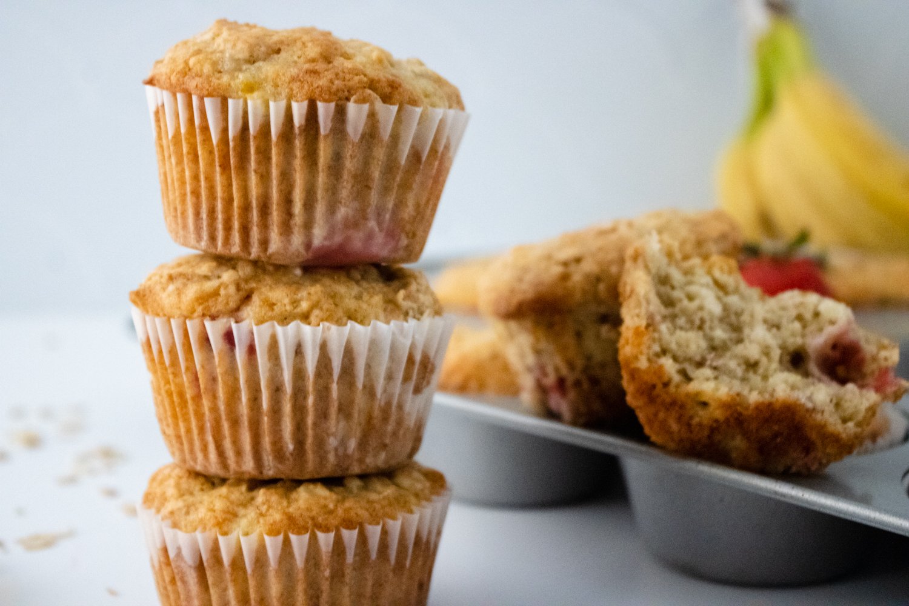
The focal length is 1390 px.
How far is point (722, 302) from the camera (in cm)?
33.5
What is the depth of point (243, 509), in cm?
30.1
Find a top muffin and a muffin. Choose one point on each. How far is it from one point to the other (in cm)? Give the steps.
Top muffin: pixel (296, 68), depth ~ 29.3 cm
Muffin: pixel (288, 363), depth ~ 29.8 cm
Gap in the image plane ~ 6.2 cm
Depth gap = 29.8 - 29.3 = 0.5 cm
Total distance = sqrt(gap in the image plane**2 + depth gap**2) = sqrt(6.2**2 + 0.5**2) = 6.2 cm
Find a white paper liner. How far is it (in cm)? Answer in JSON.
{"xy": [301, 176], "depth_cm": 29.8}
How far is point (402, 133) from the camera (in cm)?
30.1
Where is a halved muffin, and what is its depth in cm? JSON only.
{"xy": [745, 364], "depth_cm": 32.2}
